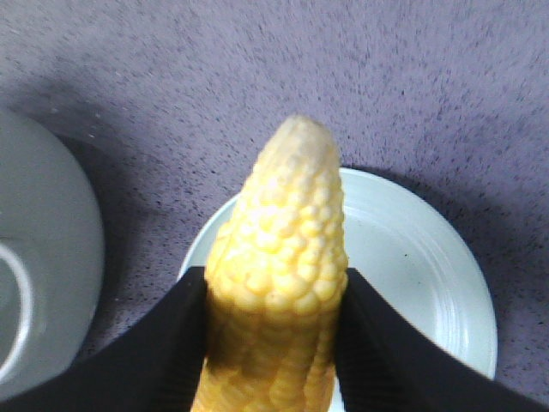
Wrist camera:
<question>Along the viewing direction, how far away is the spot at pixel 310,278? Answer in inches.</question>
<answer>Its depth is about 3.9 inches.</answer>
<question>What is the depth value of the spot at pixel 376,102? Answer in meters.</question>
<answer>0.313 meters or so.</answer>
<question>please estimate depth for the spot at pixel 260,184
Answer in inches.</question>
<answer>It's roughly 4.0 inches from the lens.</answer>
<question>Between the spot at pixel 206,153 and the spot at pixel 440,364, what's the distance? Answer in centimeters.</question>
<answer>About 28.1 centimeters.</answer>
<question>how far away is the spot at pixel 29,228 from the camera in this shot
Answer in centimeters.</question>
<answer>Estimated at 23.5 centimeters.</answer>
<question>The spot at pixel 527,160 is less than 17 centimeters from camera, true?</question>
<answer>no</answer>
